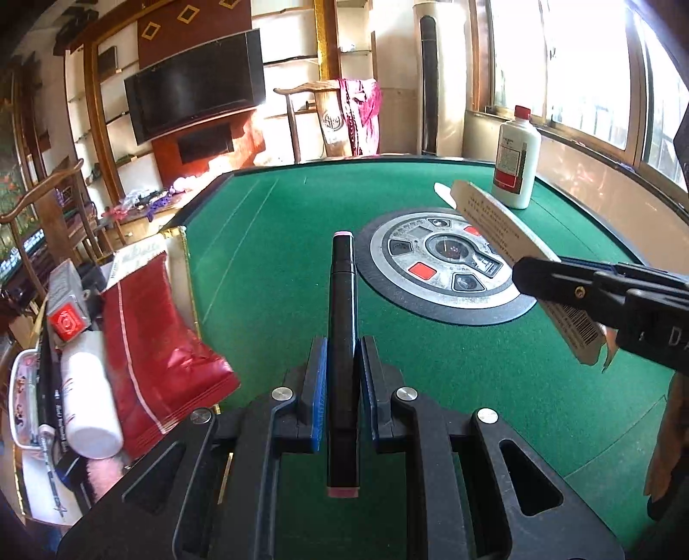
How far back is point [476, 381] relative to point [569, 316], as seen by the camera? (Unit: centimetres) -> about 7.8 centimetres
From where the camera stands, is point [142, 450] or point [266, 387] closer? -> point [142, 450]
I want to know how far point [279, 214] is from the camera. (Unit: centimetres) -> about 39.3 centimetres
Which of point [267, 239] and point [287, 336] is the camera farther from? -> point [267, 239]
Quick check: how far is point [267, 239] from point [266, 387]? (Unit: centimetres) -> about 21.2 centimetres
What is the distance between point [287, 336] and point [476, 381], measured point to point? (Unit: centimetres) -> about 15.2 centimetres
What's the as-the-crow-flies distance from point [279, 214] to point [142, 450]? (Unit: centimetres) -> about 36.0 centimetres
